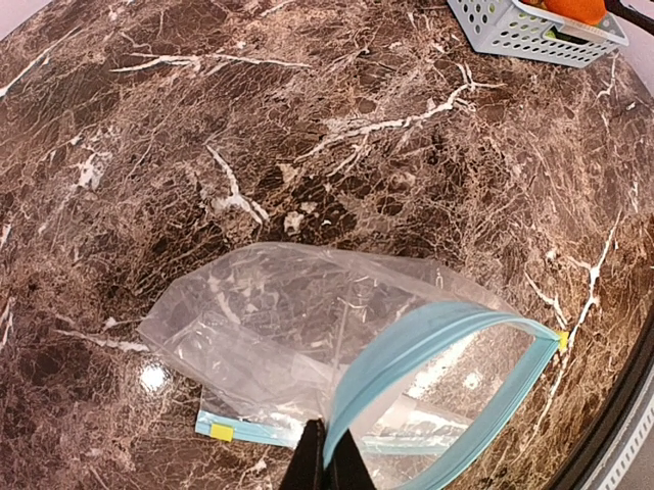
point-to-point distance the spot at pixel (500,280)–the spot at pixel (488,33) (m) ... 0.226
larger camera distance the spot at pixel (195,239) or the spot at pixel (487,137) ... spot at pixel (487,137)
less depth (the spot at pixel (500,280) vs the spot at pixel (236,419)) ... spot at pixel (236,419)
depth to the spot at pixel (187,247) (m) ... 0.222
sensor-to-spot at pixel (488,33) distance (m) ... 0.259
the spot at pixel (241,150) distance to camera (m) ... 0.239
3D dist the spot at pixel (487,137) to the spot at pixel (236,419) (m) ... 0.297
